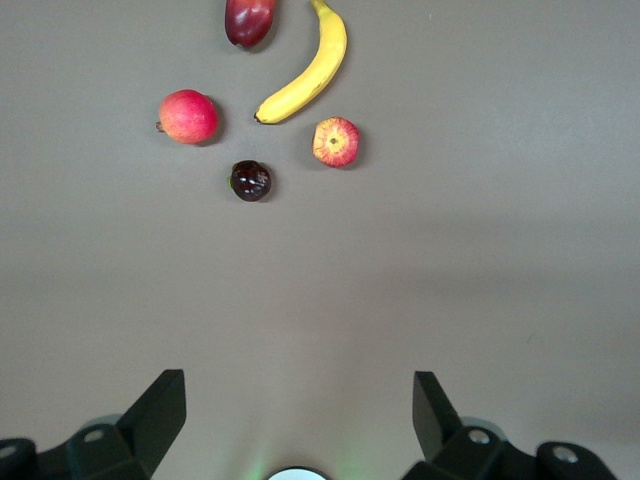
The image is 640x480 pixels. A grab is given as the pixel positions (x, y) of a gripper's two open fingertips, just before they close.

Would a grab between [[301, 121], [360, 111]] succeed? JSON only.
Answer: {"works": false, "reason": "slips"}

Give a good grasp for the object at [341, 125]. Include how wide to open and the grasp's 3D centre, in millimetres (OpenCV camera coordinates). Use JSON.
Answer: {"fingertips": [[307, 149], [365, 136]], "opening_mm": 86, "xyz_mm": [19, -146, 560]}

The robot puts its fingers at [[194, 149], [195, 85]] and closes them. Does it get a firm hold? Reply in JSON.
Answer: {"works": true}

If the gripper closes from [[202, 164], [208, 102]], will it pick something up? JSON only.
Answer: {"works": false, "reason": "slips"}

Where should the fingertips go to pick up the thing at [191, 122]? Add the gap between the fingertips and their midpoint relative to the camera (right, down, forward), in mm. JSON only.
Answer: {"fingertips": [[182, 148], [198, 86]], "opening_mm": 90, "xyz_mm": [-192, -182, 556]}

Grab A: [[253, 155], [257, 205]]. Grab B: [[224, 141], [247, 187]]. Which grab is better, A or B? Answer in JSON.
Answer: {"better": "A", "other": "finger_hits_object"}

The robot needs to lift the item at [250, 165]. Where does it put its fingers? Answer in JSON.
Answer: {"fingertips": [[248, 153], [257, 207]]}

